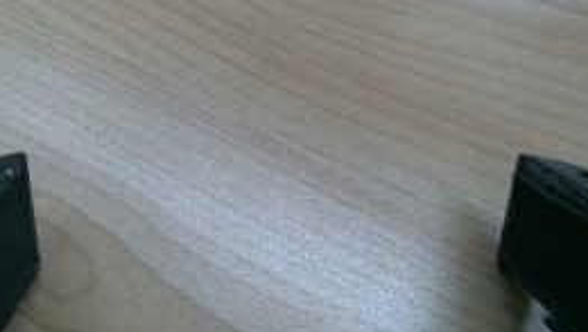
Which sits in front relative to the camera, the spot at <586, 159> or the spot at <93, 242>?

spot at <93, 242>

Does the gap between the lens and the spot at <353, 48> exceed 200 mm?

No.

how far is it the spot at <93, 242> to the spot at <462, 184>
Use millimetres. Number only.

79

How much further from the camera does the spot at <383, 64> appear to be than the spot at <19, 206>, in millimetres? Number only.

50

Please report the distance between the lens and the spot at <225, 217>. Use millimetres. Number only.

102

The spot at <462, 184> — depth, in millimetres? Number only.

112

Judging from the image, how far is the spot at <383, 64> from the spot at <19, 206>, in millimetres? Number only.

88

